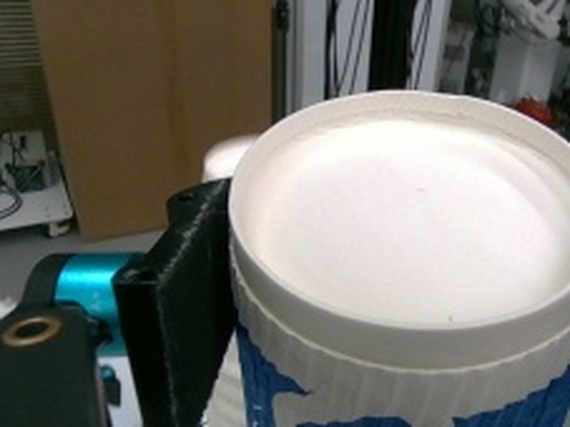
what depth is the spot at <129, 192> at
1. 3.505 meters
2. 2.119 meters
2
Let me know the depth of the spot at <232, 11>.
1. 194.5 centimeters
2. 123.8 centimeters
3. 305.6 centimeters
1
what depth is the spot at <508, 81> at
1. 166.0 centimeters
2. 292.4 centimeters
2
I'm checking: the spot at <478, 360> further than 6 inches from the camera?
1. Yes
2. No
2
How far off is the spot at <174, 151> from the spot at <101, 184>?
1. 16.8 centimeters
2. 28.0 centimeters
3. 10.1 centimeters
2
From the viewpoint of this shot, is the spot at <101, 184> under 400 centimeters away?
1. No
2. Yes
2
